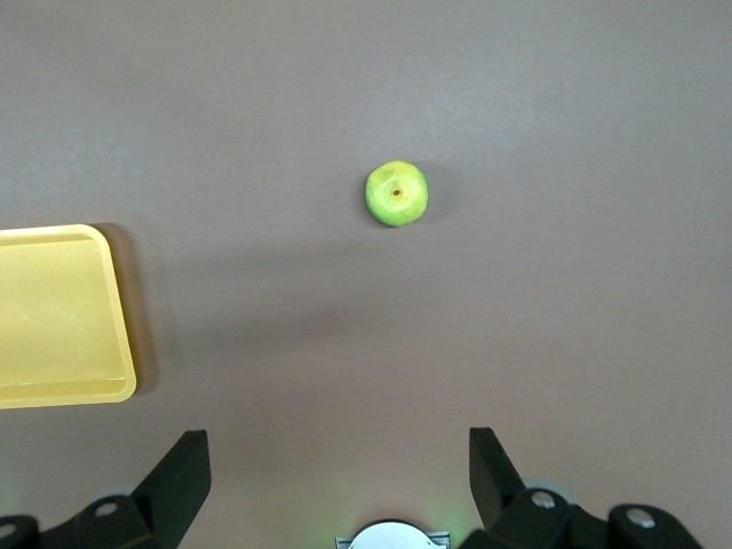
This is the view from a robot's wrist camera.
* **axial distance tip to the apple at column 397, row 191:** 0.38 m
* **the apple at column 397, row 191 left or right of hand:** Right
